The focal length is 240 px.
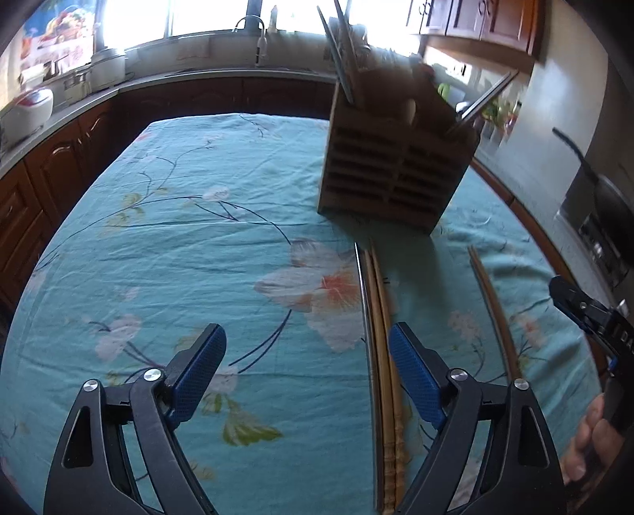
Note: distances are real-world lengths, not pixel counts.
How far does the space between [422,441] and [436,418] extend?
96 millimetres

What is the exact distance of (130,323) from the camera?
0.143 meters

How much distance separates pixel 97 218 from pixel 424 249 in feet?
1.233

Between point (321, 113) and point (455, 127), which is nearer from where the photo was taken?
point (455, 127)

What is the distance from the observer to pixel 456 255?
0.248 m

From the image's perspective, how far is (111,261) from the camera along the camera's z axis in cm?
17.4

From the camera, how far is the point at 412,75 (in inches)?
7.30

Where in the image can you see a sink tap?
[262, 42]

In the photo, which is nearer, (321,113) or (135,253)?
(135,253)

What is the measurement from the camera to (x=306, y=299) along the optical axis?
184 mm

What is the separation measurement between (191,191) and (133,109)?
1231 mm

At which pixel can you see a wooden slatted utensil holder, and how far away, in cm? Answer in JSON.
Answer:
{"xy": [396, 158], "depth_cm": 20.4}

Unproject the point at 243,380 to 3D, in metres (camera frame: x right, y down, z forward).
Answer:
(-0.039, 0.075, 0.136)

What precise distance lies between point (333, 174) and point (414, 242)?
0.115 m

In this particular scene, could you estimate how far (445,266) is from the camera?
0.763ft

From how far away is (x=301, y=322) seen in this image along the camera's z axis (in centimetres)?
17.1

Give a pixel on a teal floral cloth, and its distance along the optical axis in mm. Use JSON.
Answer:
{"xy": [198, 237], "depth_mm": 209}

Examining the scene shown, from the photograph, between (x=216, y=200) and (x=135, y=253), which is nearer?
(x=135, y=253)

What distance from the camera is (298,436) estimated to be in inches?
4.61

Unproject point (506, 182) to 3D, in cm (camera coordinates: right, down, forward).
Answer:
(48.0, -18.5, 41.5)
